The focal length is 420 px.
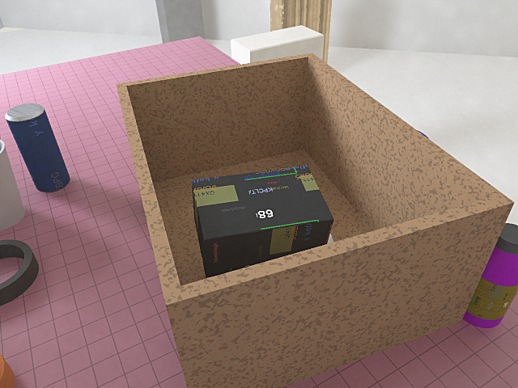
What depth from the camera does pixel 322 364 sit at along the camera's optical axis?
411 mm

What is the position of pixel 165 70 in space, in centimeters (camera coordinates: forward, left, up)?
(106.9, 23.7, 31.3)

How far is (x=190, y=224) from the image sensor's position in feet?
1.97

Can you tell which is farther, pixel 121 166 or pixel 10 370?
pixel 121 166

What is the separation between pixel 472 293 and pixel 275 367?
21.8cm

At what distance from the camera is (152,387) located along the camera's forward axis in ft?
1.36

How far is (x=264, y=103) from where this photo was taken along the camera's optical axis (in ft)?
2.19

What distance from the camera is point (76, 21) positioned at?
12.792 ft

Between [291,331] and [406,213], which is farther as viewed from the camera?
[406,213]

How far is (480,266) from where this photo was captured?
40.6 centimetres

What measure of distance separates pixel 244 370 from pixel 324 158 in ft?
1.29

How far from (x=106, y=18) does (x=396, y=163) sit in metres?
3.97

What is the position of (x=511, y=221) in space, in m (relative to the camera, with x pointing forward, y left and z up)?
(1.734, -1.042, -0.112)

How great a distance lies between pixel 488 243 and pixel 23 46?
4.20m

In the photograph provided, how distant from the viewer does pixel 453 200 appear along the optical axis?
41.3cm

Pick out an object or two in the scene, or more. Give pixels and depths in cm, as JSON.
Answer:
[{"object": "box", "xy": [258, 217], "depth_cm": 40.4}, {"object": "bottle", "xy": [496, 282], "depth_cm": 41.6}]

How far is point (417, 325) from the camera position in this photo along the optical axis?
1.421 feet

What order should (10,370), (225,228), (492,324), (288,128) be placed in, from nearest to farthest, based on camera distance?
(225,228), (10,370), (492,324), (288,128)
